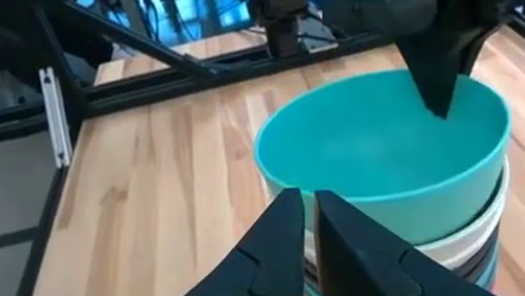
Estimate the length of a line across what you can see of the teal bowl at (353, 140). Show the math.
Real size ≈ 14.6 cm
Edge pixels: (259, 134), (502, 169)
Size in the image = √((502 − 259)² + (169 − 134)²) = 246 px
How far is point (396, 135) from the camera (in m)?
0.344
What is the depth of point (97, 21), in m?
0.668
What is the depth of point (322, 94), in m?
0.336
